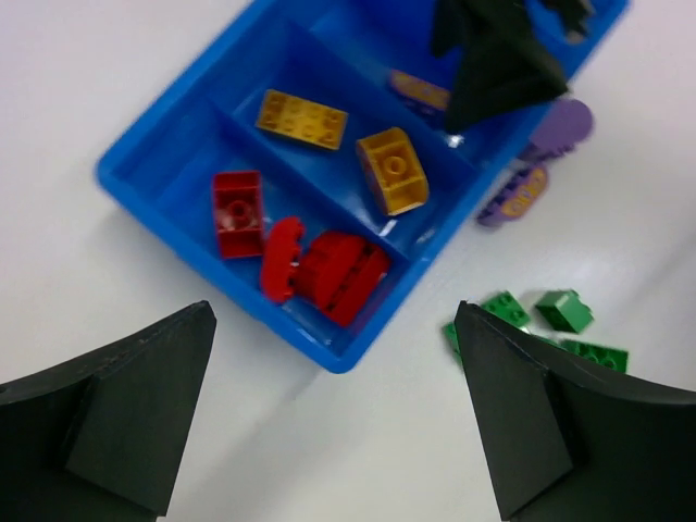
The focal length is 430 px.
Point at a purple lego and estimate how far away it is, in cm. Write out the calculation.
Position in the image: (527, 184)
Edges: (490, 225), (544, 166)
Apparent span = √((544 - 490)² + (225 - 166)²) = 80 px
Physical span ≈ 6.4 cm
Depth = focal length · physical span / apparent span = 430 · 6.4 / 80 = 34.4 cm
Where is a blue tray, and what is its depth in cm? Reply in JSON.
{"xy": [324, 51], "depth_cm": 30.5}
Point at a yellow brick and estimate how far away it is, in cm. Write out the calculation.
Position in the image: (298, 119)
Edges: (262, 107), (343, 132)
Apparent span = √((343 - 262)² + (132 - 107)²) = 85 px
Physical span ≈ 6.6 cm
Depth = focal length · physical span / apparent span = 430 · 6.6 / 85 = 33.4 cm
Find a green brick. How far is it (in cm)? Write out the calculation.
Position in the image: (561, 307)
Edges: (549, 292), (581, 330)
Apparent span = √((581 - 549)² + (330 - 292)²) = 50 px
Physical span ≈ 3.8 cm
Depth = focal length · physical span / apparent span = 430 · 3.8 / 50 = 32.7 cm
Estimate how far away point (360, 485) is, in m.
0.332
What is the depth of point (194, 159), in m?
0.331
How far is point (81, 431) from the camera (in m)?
0.078
